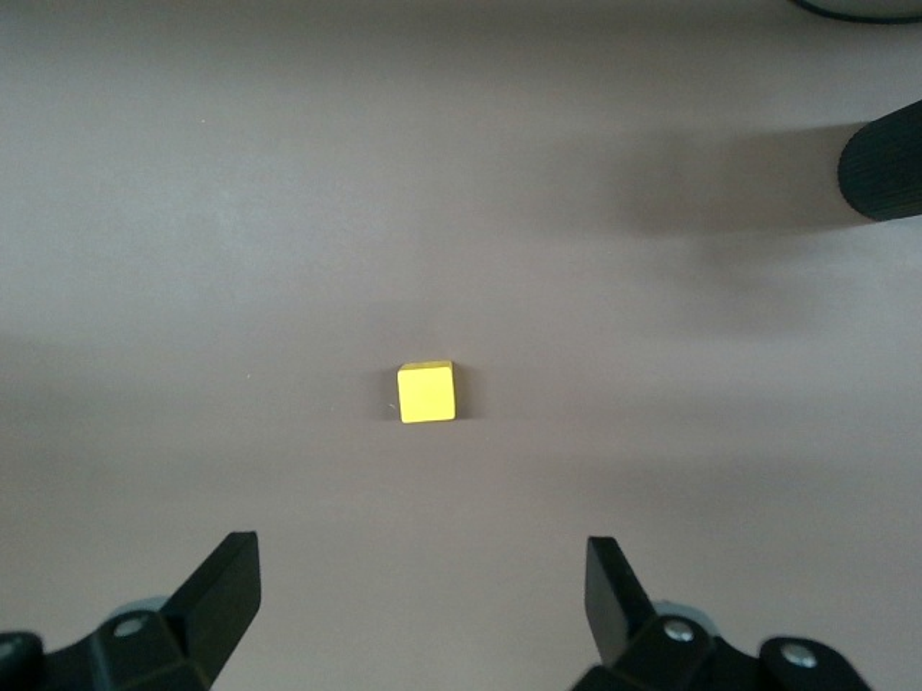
- How far is the block @ [424, 382] in front of your fingers, counting only the gripper's forward direction in cm?
- About 35.0 centimeters.
- is the block @ [424, 382] left of the jaws
- Yep.
